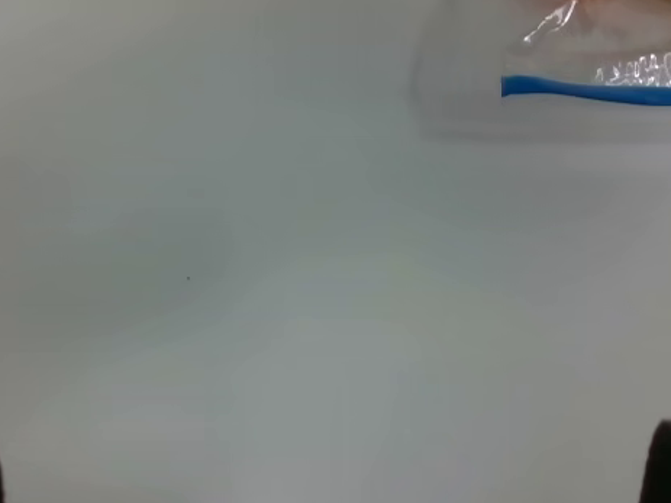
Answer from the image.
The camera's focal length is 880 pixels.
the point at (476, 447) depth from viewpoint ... 39.3 centimeters
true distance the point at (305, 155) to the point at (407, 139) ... 5.7 centimeters
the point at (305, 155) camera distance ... 47.2 centimeters
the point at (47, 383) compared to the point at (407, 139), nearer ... The point at (47, 383)
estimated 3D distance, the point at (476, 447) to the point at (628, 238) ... 14.5 centimeters
